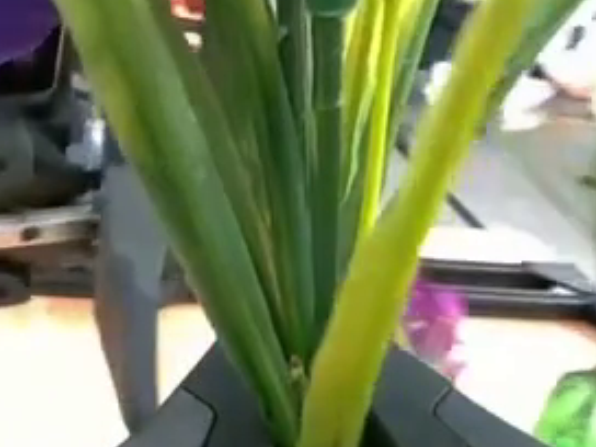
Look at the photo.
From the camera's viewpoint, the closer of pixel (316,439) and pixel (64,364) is pixel (316,439).
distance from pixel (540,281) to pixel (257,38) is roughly 68.7 cm
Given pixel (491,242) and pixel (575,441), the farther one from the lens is pixel (491,242).
